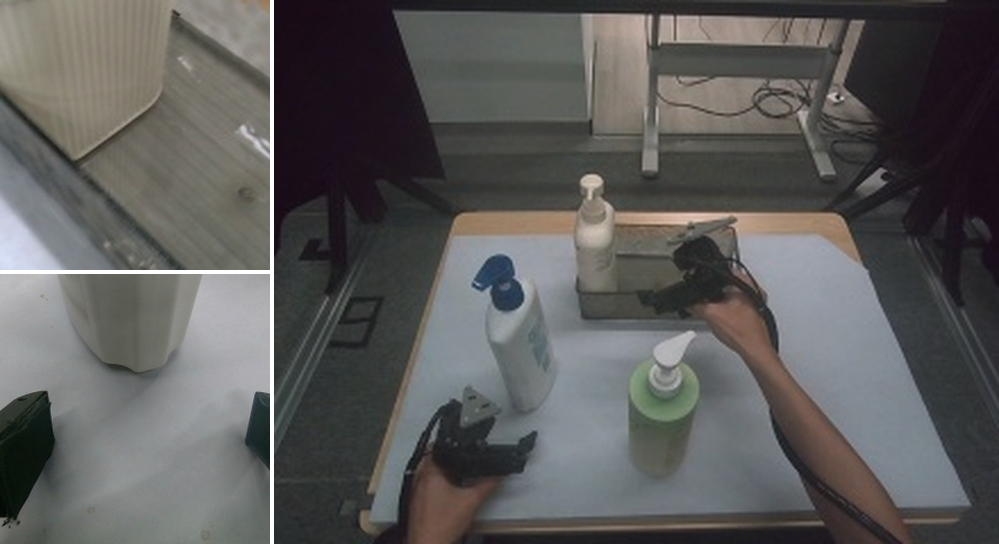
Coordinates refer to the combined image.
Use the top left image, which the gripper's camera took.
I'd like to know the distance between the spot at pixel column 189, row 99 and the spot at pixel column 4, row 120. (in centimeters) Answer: I'd say 11.8 centimeters.
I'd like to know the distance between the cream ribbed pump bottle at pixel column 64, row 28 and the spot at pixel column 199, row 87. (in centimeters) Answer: I'd say 13.0 centimeters.
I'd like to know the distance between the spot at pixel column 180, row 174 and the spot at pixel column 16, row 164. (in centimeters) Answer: I'd say 9.1 centimeters.
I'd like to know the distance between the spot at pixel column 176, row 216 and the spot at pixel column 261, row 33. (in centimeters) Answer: I'd say 11.9 centimeters.
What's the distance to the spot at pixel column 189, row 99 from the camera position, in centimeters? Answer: It's 25.9 centimeters away.
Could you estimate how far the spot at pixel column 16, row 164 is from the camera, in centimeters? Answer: It's 23.0 centimeters away.
